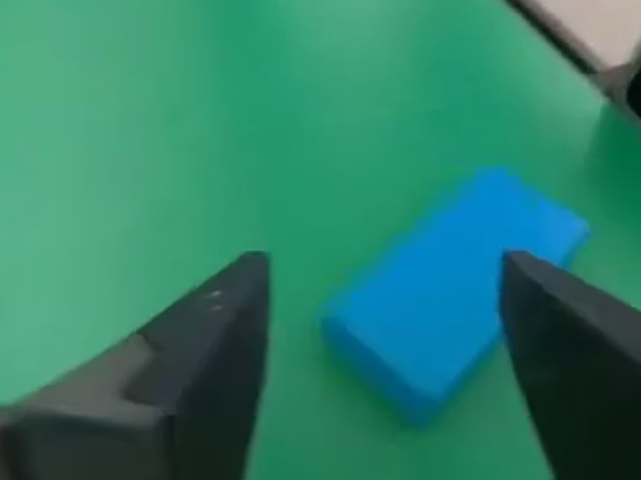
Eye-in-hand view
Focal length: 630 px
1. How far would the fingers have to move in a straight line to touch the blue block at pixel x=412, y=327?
About 26 millimeters.
